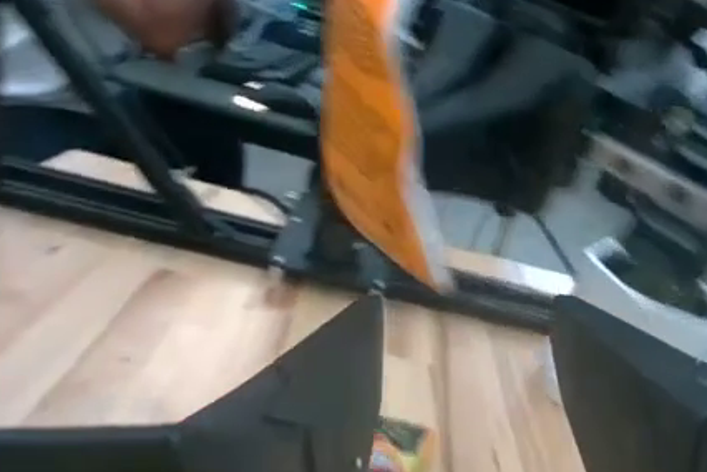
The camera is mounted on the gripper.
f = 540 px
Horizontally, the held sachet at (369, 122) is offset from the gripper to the left.
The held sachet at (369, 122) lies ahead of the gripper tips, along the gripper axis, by 4.3 centimetres.
